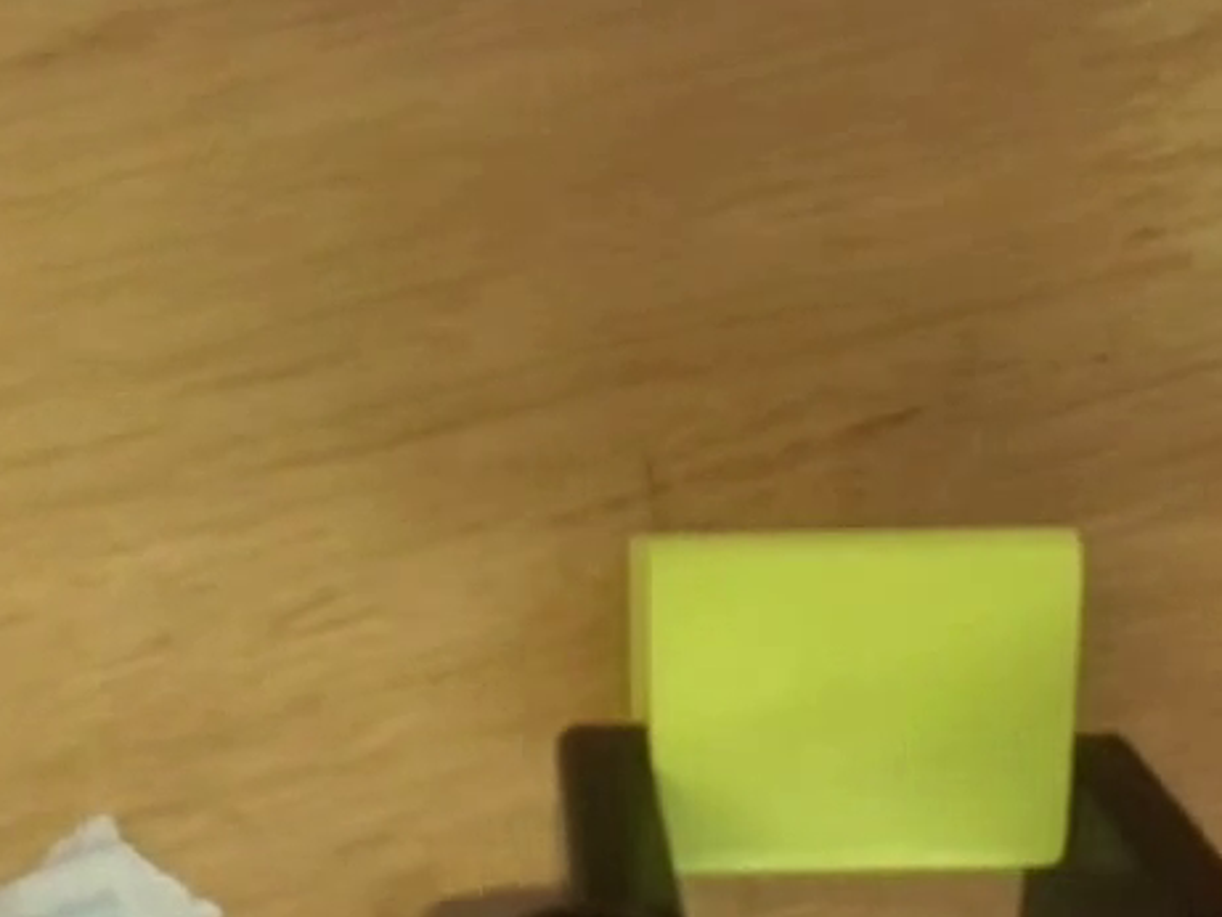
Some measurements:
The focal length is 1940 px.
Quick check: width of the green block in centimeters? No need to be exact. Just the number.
4
